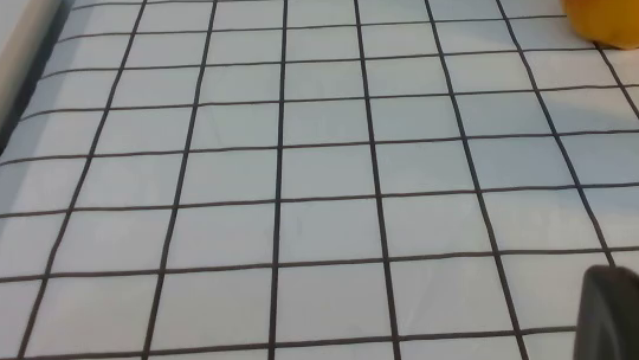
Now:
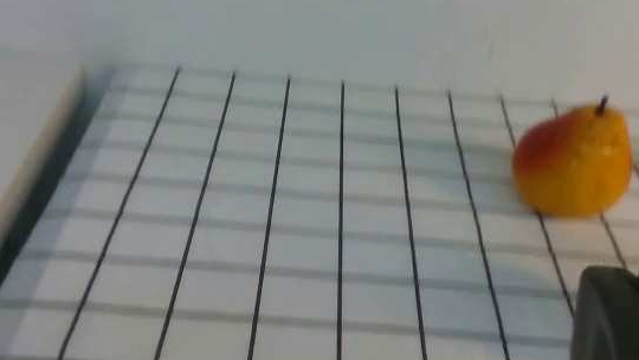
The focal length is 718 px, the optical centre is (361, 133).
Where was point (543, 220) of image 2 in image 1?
[604, 53]
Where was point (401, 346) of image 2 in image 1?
[456, 209]
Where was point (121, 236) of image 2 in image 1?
[112, 127]
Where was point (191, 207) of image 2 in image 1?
[190, 88]
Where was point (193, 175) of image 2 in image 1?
[189, 57]
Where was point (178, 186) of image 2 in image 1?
[172, 68]
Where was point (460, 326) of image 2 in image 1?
[523, 179]
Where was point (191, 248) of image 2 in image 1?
[194, 131]
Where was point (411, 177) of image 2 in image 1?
[441, 28]
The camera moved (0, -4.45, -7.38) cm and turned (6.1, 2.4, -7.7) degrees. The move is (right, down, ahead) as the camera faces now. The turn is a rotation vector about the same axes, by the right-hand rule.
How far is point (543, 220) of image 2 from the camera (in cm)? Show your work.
Same point in image 1: (604, 53)
Lens distortion: small
Corrected for the turn = (604, 53) rotated by (-6.1, -2.4, 7.7) degrees = (573, 161)
Parallax in y = 161 - 220 = -59 px
Pixels from centre = 161 - 133 = 28 px
Depth = (focal length * move down - pixels from centre * move ahead) / parallax = (718 * (-4.45) - 28 * (-7.38)) / (-59) = (-3195.1 - (-206.64)) / (-59) = -2988.46 / (-59) = 50.7 cm
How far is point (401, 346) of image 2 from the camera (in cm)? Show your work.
Same point in image 1: (456, 209)
Lens distortion: small
Corrected for the turn = (456, 209) rotated by (-6.1, -2.4, 7.7) degrees = (411, 297)
Parallax in y = 297 - 346 = -49 px
Pixels from centre = 297 - 133 = 164 px
Depth = (focal length * move down - pixels from centre * move ahead) / parallax = (718 * (-4.45) - 164 * (-7.38)) / (-49) = (-3195.1 - (-1210.32)) / (-49) = -1984.78 / (-49) = 40.5 cm
